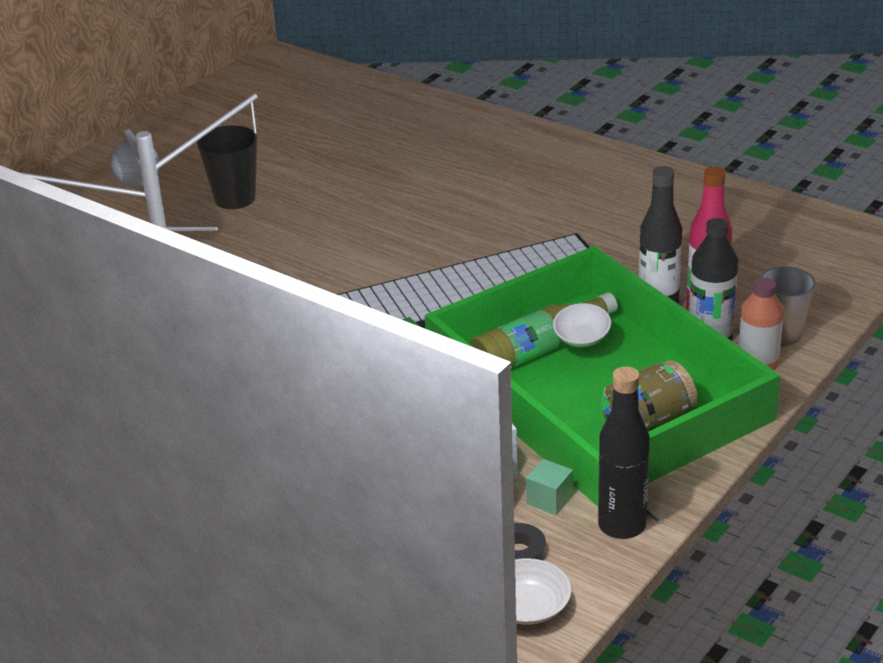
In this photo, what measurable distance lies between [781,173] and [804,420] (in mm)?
975

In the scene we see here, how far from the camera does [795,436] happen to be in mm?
3213

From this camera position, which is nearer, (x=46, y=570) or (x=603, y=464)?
(x=603, y=464)

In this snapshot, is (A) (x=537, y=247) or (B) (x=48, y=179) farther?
(A) (x=537, y=247)

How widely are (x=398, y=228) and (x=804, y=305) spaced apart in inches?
26.97

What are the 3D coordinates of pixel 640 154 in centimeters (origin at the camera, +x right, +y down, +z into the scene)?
(34.0, -30.3, 281.6)

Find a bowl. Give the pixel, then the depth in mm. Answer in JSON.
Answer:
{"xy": [582, 325], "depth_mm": 2326}

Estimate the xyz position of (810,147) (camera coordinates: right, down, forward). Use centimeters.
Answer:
(92.7, -46.3, 414.1)

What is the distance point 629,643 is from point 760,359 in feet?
2.33

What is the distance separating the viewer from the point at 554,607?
6.335 ft

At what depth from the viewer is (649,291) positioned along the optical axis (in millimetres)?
2342

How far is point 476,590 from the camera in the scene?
5.405 ft

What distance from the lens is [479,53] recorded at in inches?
181.21

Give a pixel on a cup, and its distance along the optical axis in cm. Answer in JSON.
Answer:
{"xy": [792, 299], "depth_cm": 228.8}

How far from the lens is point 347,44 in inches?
181.29

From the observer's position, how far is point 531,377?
2306mm

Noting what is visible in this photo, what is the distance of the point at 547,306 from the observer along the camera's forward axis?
2.44 meters

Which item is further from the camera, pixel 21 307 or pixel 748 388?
pixel 748 388

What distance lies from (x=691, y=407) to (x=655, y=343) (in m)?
0.20
